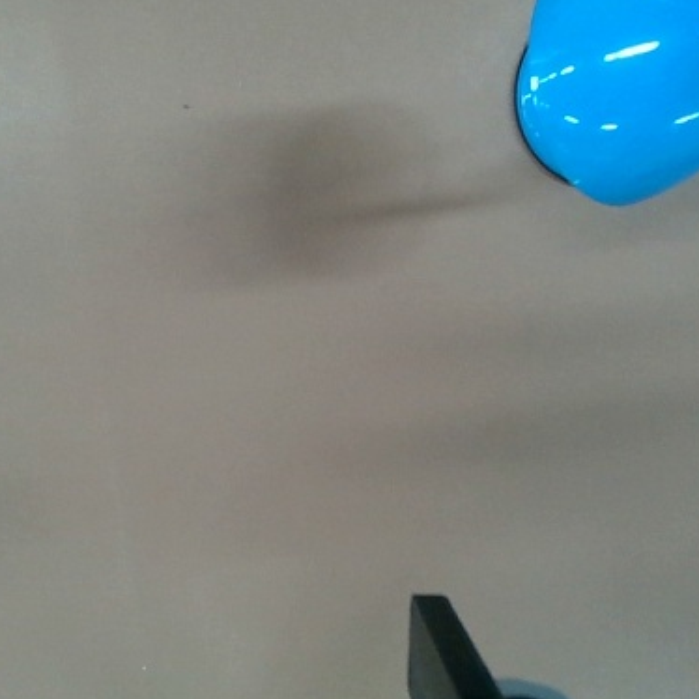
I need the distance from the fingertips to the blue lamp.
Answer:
0.267m.
